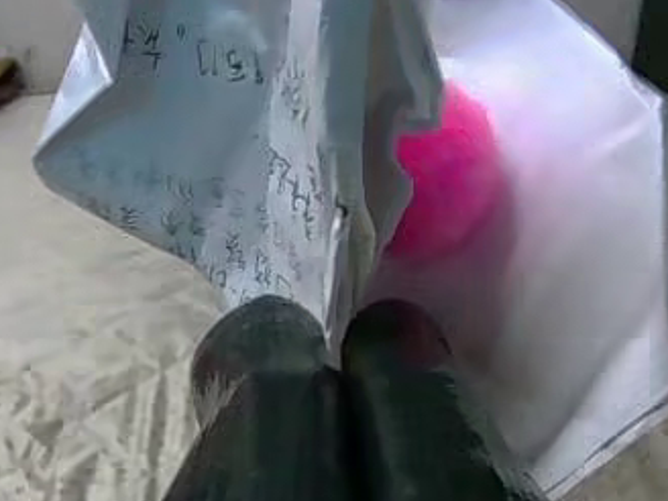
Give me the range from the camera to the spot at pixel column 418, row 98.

4 inches

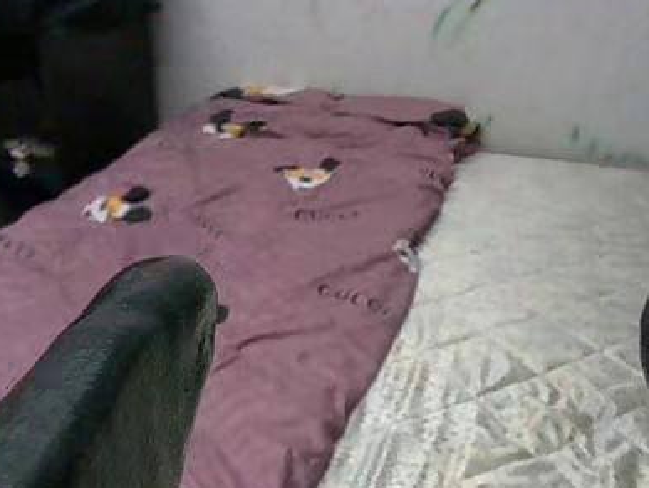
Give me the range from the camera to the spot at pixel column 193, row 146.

52 inches

